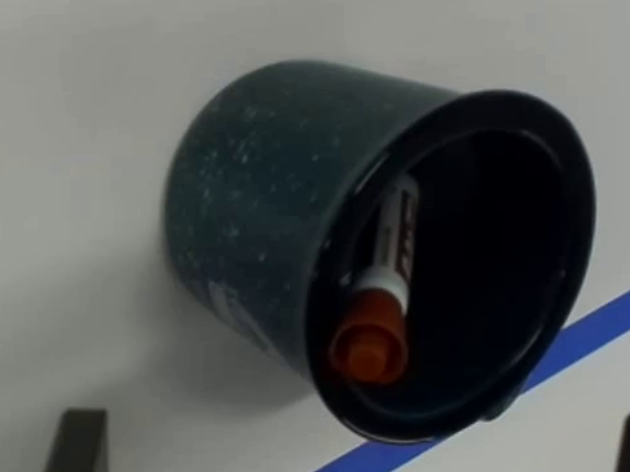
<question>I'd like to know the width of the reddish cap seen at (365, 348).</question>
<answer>17 mm.</answer>
